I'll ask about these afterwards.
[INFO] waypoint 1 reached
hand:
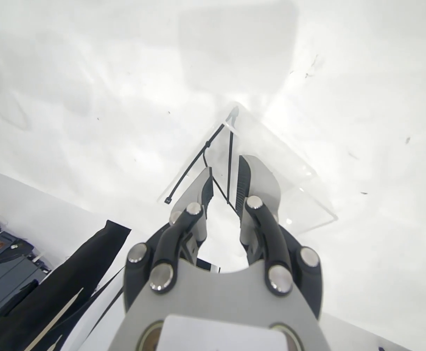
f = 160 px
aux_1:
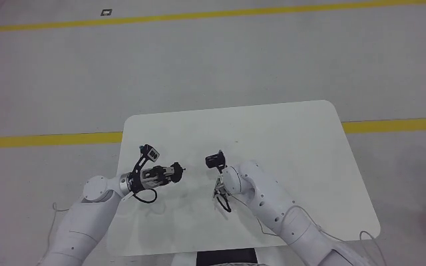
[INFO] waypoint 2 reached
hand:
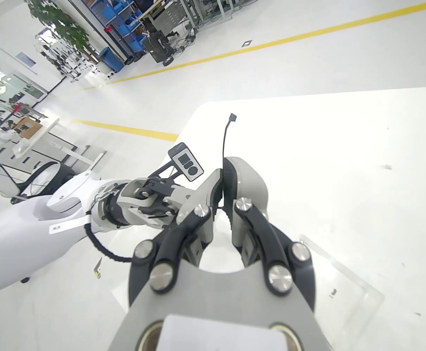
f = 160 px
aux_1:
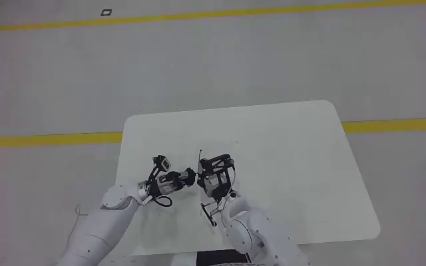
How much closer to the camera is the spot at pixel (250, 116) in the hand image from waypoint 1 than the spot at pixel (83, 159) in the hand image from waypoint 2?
90.5 inches
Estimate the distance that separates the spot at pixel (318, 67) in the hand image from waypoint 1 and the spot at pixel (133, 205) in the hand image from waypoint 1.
9.6 inches
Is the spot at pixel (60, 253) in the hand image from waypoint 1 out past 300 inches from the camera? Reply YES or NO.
NO
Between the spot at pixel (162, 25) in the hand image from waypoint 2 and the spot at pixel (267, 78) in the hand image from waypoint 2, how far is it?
116.7 inches
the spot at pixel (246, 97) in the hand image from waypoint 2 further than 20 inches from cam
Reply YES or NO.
YES
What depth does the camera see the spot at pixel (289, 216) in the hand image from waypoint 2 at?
10.6 inches
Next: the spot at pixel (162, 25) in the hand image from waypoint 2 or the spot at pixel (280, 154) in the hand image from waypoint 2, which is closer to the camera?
the spot at pixel (280, 154) in the hand image from waypoint 2
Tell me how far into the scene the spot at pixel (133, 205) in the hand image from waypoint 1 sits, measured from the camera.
8.8 inches
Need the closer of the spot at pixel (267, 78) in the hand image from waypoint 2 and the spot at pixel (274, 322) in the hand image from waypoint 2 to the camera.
the spot at pixel (274, 322) in the hand image from waypoint 2
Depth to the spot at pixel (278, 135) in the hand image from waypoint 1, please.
4.4 inches
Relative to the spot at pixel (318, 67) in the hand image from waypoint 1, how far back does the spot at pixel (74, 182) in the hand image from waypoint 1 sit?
5.8 inches
